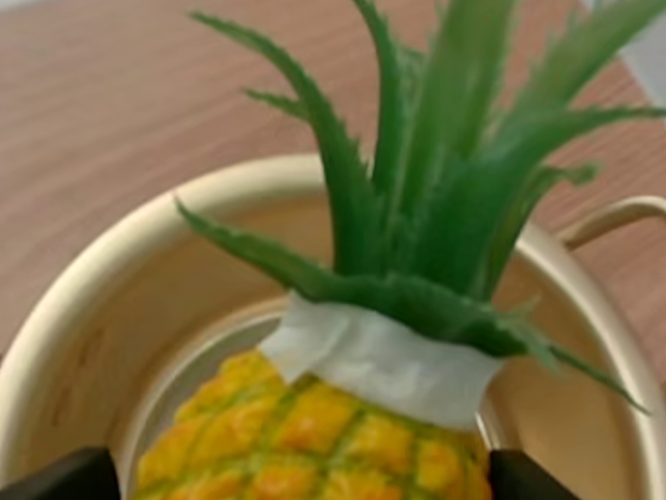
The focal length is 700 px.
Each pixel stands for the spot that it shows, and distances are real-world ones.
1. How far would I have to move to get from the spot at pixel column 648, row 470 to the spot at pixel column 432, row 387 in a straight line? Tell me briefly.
9.9cm or so.
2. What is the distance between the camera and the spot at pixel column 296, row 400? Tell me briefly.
9.4cm from the camera.
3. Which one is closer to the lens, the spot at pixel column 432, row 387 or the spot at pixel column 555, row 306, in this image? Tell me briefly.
The spot at pixel column 432, row 387 is closer.
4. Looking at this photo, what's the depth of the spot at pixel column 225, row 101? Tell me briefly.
27.2cm or so.
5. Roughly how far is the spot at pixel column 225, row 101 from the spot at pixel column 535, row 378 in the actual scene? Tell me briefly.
It comes to 15.4cm.
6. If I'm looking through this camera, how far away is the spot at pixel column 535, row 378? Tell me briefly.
Estimated at 20.7cm.
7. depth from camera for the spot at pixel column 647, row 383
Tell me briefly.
About 17.0cm from the camera.
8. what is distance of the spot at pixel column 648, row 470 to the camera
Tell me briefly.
16.3cm or so.
